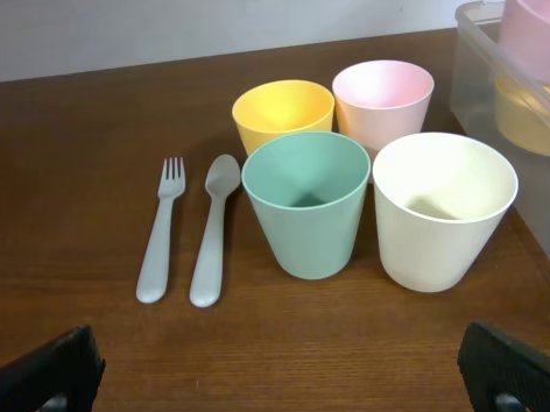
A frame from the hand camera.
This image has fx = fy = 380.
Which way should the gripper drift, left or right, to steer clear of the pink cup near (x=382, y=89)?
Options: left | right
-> left
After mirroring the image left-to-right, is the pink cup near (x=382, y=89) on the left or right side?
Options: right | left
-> left
